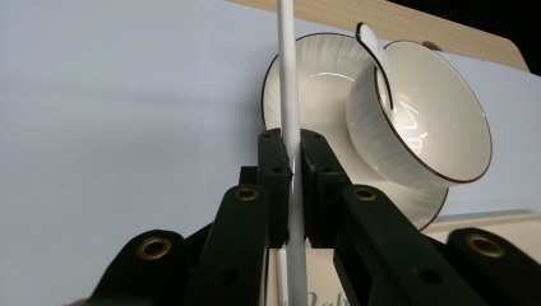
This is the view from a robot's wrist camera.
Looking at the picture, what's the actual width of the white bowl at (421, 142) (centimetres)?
About 11.0 centimetres, judging by the image.
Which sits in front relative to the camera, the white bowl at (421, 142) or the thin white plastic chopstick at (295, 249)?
The thin white plastic chopstick is nearer.
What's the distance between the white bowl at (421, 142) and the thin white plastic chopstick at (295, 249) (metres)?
0.196 metres
